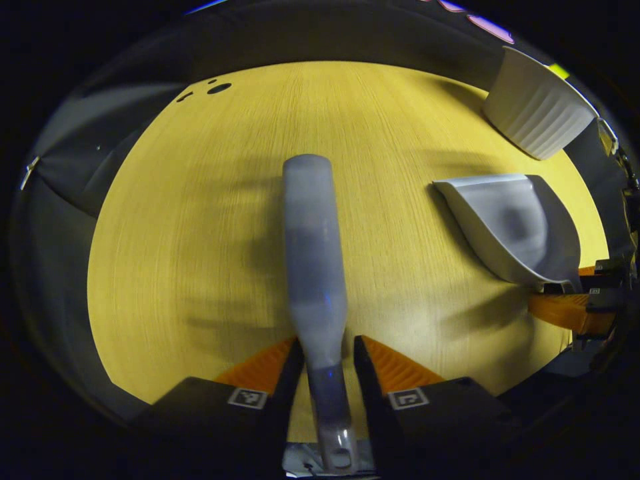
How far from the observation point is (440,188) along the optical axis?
18.9cm

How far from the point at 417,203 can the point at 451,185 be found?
0.136 ft

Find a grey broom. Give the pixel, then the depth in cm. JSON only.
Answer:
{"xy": [313, 253], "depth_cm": 12.0}

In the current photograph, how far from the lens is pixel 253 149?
21.6 cm

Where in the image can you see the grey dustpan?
[513,227]

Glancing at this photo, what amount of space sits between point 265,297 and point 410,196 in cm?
17.1

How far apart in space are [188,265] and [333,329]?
150 mm

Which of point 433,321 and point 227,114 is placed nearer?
point 433,321

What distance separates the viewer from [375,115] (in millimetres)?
235

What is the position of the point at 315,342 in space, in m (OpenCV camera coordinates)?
(-0.003, 0.064, 0.106)

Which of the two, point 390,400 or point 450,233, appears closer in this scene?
point 390,400

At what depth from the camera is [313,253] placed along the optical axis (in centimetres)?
12.0

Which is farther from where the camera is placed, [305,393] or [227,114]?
[227,114]

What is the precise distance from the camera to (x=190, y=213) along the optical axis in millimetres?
192

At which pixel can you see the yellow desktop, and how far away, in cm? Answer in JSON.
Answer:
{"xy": [203, 233], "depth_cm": 18.3}

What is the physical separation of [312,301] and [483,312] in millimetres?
177

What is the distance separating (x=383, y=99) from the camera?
250mm

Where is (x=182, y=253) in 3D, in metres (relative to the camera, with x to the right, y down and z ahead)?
(-0.135, 0.014, 0.177)

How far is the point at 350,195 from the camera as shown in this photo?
0.194m

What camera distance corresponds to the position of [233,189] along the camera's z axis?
0.198 m

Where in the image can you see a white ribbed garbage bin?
[537,107]
